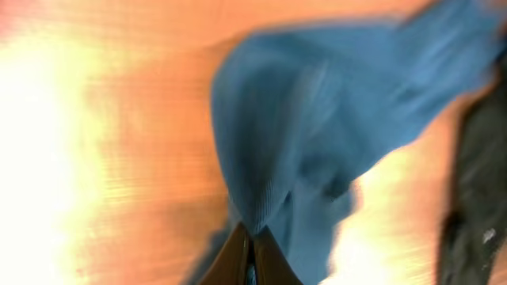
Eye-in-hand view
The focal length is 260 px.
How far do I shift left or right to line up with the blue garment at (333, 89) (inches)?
3.8 in to the right
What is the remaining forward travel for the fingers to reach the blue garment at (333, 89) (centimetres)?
about 23.6 cm
